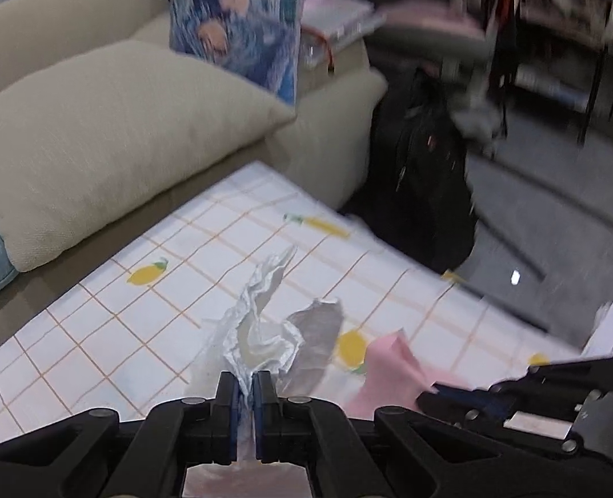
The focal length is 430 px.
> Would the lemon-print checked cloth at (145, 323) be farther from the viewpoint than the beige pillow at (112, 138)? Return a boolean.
False
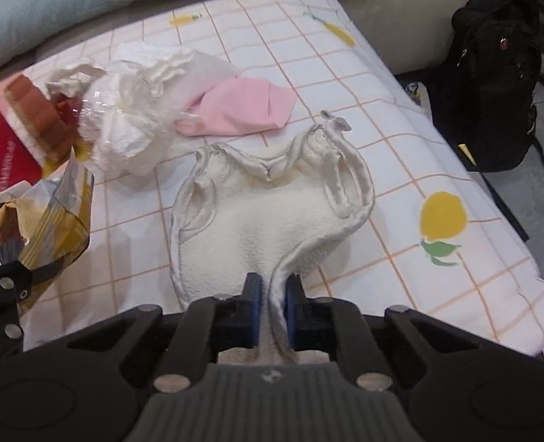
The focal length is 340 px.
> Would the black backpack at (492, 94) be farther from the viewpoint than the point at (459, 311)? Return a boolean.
True
